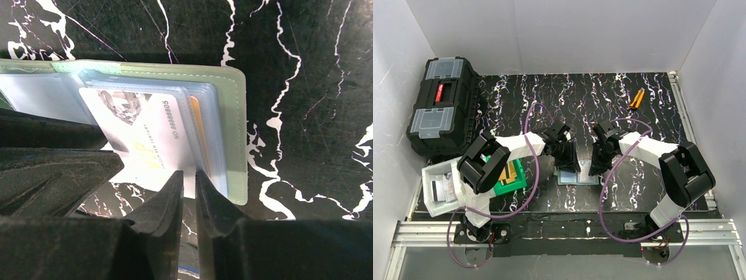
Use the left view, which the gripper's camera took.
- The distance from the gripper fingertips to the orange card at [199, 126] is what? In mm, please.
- 41 millimeters.
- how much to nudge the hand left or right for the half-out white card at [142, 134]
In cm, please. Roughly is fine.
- Left by 2 centimeters.
